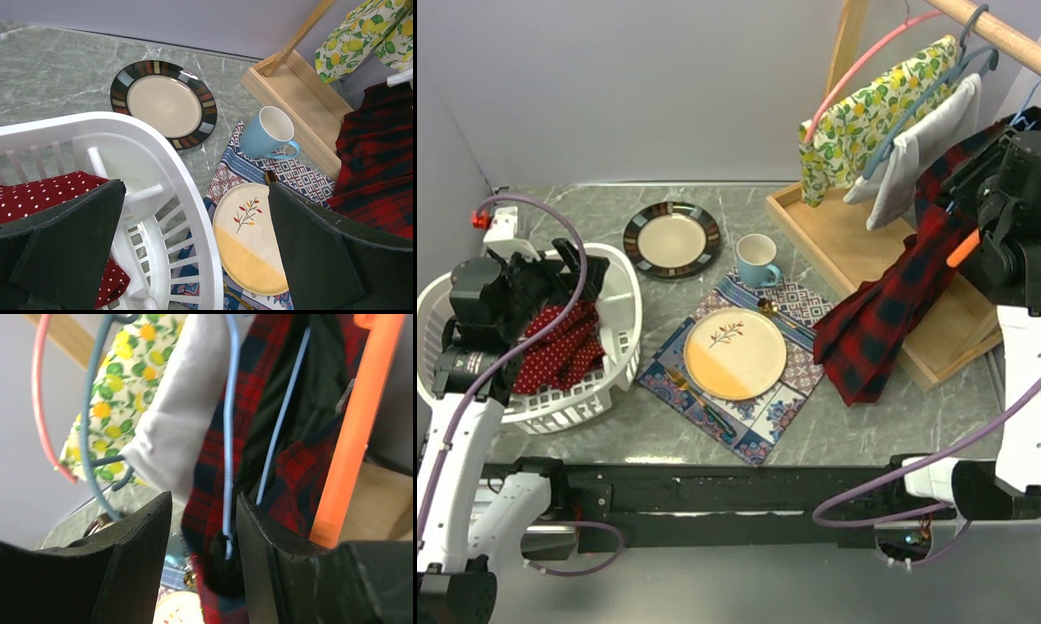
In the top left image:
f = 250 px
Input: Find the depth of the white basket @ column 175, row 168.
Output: Approximately 31.3 centimetres.
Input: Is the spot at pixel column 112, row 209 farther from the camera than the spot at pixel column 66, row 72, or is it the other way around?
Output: Looks like the spot at pixel column 66, row 72.
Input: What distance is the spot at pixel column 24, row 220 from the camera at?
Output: 8.6 centimetres or so.
